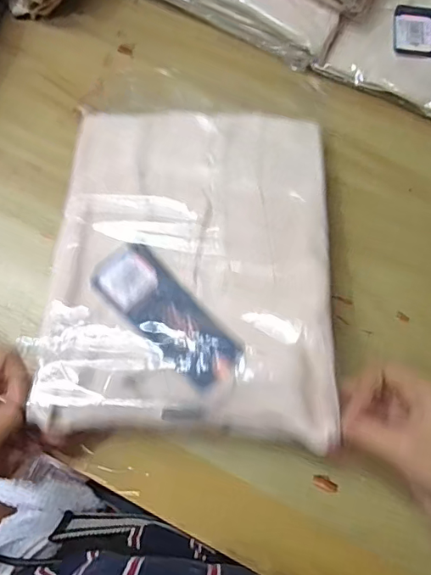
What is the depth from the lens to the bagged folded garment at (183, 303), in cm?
38.9
